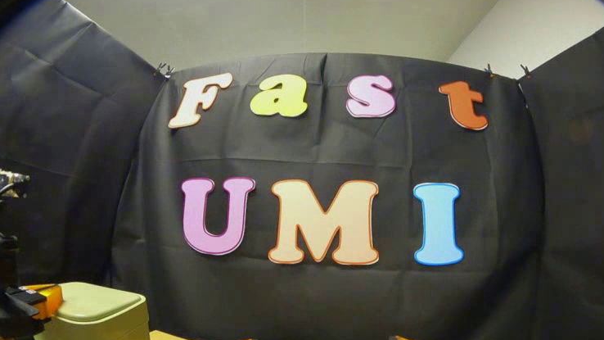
the spot at pixel <215, 170> depth estimate ... 1024 mm
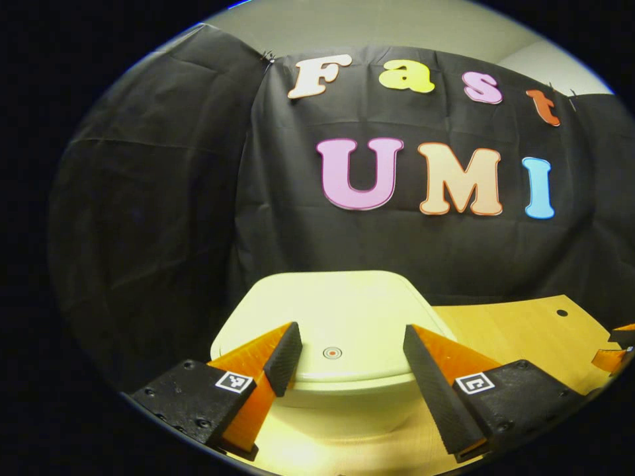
the spot at pixel <231, 127> depth estimate ... 670 mm
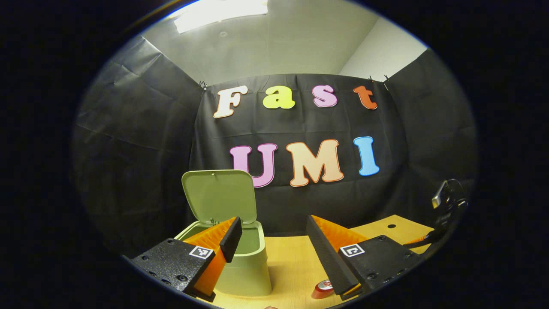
the spot at pixel <234, 227> depth estimate ... 116 mm
